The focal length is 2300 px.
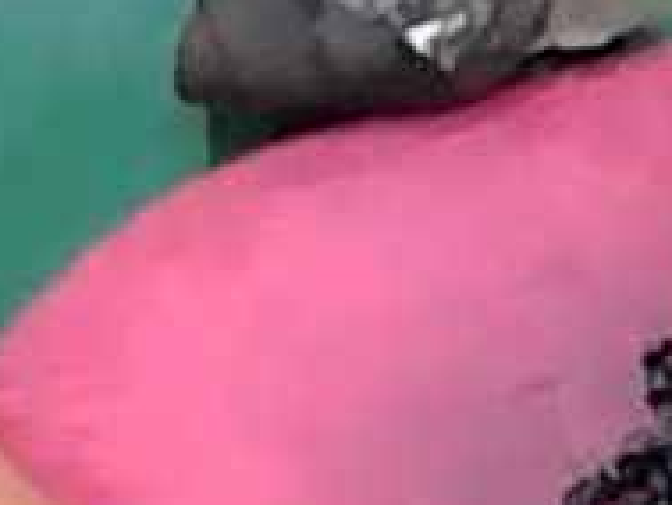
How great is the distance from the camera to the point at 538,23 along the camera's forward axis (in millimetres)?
336

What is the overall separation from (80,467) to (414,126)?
70 mm

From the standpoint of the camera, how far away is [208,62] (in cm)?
33.9

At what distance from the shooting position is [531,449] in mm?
300

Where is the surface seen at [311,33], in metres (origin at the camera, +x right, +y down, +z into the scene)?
(-0.004, -0.032, 0.335)

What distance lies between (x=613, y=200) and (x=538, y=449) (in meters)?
0.041

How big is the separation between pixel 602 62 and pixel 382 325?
56mm

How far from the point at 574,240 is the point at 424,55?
0.037 m

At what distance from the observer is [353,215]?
1.075 feet

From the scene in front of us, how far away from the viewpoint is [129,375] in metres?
0.313

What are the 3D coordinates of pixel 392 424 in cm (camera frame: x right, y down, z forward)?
(0.8, 2.3, 30.4)

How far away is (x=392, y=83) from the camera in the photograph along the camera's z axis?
0.335 metres

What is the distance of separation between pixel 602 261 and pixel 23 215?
0.304ft

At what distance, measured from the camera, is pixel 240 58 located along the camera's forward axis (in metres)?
0.339

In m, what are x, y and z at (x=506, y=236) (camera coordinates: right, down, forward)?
(0.024, -0.002, 0.320)

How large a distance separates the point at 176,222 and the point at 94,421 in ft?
0.111

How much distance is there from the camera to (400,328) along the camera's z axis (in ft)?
1.026

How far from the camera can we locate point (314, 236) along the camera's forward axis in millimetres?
327
